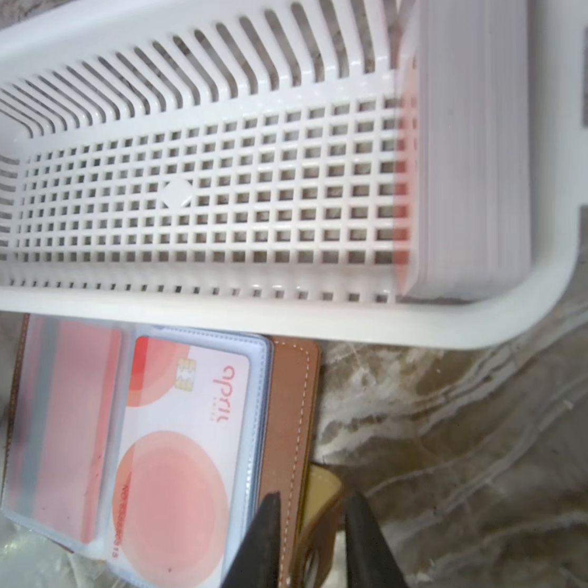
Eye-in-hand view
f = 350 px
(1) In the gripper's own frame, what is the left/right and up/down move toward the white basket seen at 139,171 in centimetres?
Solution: left 8.0, up 6.7
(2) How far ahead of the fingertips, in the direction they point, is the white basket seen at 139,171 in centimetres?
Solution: 11.7
